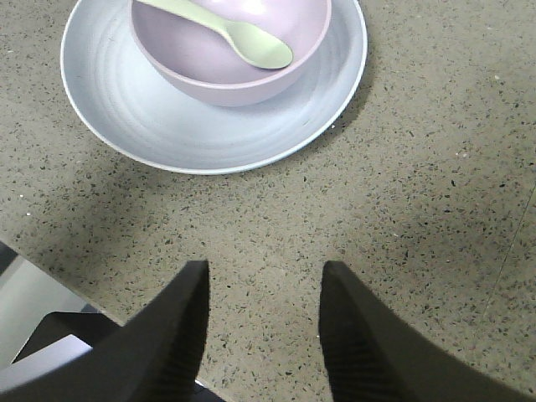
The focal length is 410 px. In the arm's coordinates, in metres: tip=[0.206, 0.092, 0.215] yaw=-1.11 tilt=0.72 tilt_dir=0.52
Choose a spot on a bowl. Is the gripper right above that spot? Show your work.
Bowl: at (188, 54)
Spot straight below the gripper: (273, 317)
Offset right in the image ≈ -0.068 m
Offset up in the image ≈ 0.194 m
Image right, in the arm's axes = (cos(yaw), sin(yaw)) = (cos(-1.11), sin(-1.11)) = (0.445, -0.896)
Image up, in the arm's axes = (-sin(yaw), cos(yaw)) = (0.896, 0.445)
Move = offset right * image right + offset up * image up = -0.068 * (0.445, -0.896) + 0.194 * (0.896, 0.445) = (0.144, 0.147) m
New position = tip + move = (0.206, 0.092) + (0.144, 0.147) = (0.350, 0.239) m
Distance to move = sqrt(0.144^2 + 0.147^2) = 0.206 m
Lined up (within 0.02 m)? 0.206 >= 0.02, so no
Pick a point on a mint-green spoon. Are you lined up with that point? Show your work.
Mint-green spoon: at (260, 48)
Spot straight below the gripper: (273, 317)
Offset right in the image ≈ -0.013 m
Offset up in the image ≈ 0.199 m
Image right, in the arm's axes = (cos(yaw), sin(yaw)) = (cos(-1.11), sin(-1.11)) = (0.445, -0.896)
Image up, in the arm's axes = (-sin(yaw), cos(yaw)) = (0.896, 0.445)
Move = offset right * image right + offset up * image up = -0.013 * (0.445, -0.896) + 0.199 * (0.896, 0.445) = (0.173, 0.100) m
New position = tip + move = (0.206, 0.092) + (0.173, 0.100) = (0.379, 0.192) m
Distance to move = sqrt(0.173^2 + 0.100^2) = 0.200 m
Lined up (within 0.02 m)? 0.200 >= 0.02, so no
